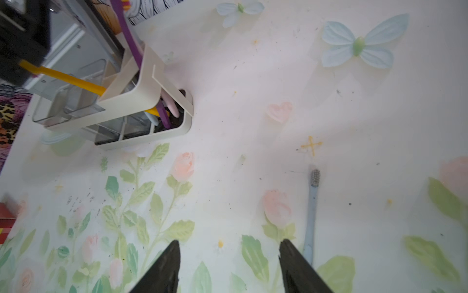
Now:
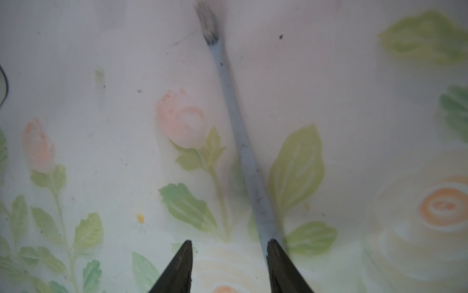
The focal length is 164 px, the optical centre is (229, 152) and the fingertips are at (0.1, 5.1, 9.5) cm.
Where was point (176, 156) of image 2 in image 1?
[263, 223]
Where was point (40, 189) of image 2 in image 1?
[168, 187]
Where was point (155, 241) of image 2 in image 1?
[221, 264]
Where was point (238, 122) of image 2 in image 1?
[309, 230]
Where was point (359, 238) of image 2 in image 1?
out of view
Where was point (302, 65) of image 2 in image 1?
[358, 224]
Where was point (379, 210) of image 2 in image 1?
out of view
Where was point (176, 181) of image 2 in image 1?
[255, 237]
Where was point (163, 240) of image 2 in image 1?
[227, 267]
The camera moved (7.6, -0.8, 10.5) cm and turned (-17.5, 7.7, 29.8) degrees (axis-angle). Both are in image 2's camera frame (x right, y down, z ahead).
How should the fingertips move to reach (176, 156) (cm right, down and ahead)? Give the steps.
Same point in image 1: (263, 223)
Lens distortion: small
Without the rotation = (263, 223) rotated by (17.5, -7.7, -29.8) degrees = (256, 152)
Shift in x = 256 - 176 = 80 px
Pixels from centre = 256 - 229 = 27 px
Depth = (focal length * move right - pixels from centre * move ahead) / shift = (164 * 7.6 - 27 * 10.5) / 80 = (1246.4 - 283.5) / 80 = 962.9 / 80 = 12.0 cm
Right of the camera = (x - centre x) * depth / focal length = (176 - 229) * 12.0 / 164 = -3.9 cm
Down from the camera = (y - centre y) * depth / focal length = (156 - 152) * 12.0 / 164 = 0.3 cm
From the fingertips = (right, down, depth) - fingertips = (-3.9, 0.3, 12.0) - (0.1, 5.1, 9.5) = (-4.0, -4.8, 2.5) cm
Between the fingers? no
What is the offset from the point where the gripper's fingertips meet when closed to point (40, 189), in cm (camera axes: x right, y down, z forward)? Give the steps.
Same point in image 1: (168, 187)
Lens distortion: small
Without the rotation = (168, 187) rotated by (17.5, -7.7, -29.8) degrees = (159, 170)
Shift in x = 159 - 40 = 119 px
Pixels from centre = 159 - 229 = -70 px
Depth = (focal length * move right - pixels from centre * move ahead) / shift = (164 * 7.6 - (-70) * 10.5) / 119 = (1246.4 - (-735)) / 119 = 1981.4 / 119 = 16.7 cm
Right of the camera ≈ -19.3 cm
Down from the camera ≈ 3.4 cm
From the fingertips = (right, down, depth) - fingertips = (-19.3, 3.4, 16.7) - (0.1, 5.1, 9.5) = (-19.4, -1.7, 7.2) cm
Between the fingers? no
